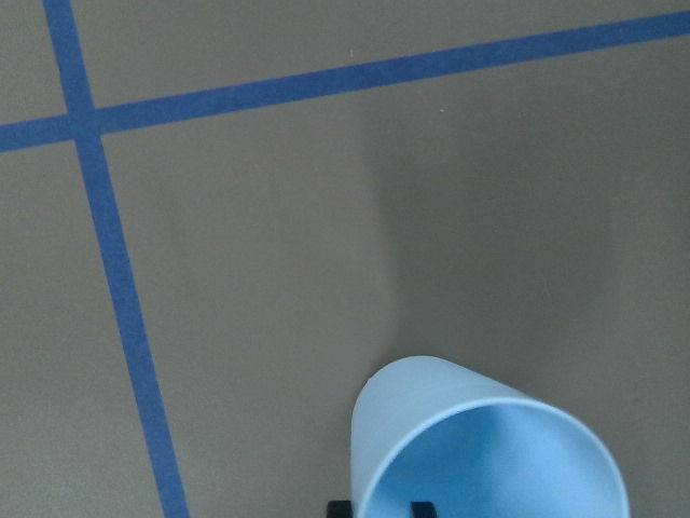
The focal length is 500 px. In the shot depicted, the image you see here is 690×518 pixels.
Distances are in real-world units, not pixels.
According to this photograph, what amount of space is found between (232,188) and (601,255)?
0.16m

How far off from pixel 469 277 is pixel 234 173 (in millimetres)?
109

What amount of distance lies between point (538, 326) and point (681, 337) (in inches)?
2.79

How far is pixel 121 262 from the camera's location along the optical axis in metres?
0.20

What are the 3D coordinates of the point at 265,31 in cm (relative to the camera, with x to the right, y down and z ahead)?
(-3.2, -9.2, 20.0)

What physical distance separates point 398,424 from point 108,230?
0.14 metres

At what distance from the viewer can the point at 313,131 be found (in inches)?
8.09

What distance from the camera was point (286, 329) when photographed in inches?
8.33

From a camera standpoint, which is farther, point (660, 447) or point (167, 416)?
point (660, 447)

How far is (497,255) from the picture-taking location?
219mm

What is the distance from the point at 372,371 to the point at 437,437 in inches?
1.58

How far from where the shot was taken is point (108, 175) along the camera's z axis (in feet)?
0.65

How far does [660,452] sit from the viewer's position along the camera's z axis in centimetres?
23.6

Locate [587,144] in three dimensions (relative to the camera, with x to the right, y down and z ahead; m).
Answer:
(0.106, -0.051, 0.219)

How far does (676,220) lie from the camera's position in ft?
0.74

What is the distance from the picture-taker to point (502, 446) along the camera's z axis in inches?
8.23

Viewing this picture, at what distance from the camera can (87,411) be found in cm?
20.6

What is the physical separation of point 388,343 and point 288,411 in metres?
0.05

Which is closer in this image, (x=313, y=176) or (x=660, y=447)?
(x=313, y=176)

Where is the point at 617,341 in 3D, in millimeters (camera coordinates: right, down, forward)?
(124, 37, 228)
